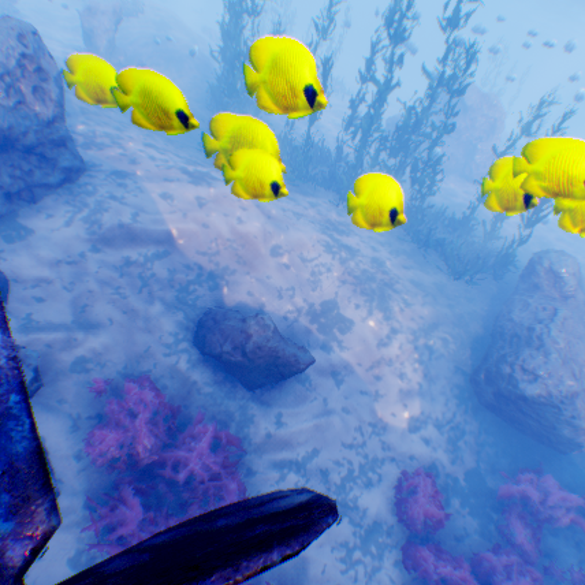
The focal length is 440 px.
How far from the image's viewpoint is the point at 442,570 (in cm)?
815

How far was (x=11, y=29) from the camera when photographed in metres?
9.51

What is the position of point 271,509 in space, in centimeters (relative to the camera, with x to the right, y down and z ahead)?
(-12, 129, 256)

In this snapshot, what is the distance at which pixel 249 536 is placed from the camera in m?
2.07

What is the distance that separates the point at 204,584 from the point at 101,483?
6.94 meters

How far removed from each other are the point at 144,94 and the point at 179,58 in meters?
22.4

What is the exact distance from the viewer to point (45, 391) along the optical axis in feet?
26.0

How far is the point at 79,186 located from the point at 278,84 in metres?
8.76

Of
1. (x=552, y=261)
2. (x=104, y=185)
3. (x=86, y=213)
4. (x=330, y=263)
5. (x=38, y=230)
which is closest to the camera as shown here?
(x=38, y=230)

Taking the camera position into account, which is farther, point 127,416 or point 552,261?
point 552,261

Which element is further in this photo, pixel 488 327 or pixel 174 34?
pixel 174 34

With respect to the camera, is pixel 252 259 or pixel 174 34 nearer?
pixel 252 259

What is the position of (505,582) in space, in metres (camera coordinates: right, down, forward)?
(4.20, 5.73, 8.20)

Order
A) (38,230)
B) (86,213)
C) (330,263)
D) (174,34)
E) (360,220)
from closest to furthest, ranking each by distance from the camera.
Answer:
(360,220) → (38,230) → (86,213) → (330,263) → (174,34)

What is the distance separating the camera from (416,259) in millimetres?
14880

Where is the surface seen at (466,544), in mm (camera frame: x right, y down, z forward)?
(3865, 5590, 9279)

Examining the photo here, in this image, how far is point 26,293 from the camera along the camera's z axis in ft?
28.4

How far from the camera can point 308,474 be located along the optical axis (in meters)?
8.93

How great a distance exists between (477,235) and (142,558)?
701 inches

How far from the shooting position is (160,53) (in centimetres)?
2213

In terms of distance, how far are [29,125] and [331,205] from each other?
32.0ft

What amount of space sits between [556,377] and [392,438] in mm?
4471

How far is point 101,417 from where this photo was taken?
8.14 m
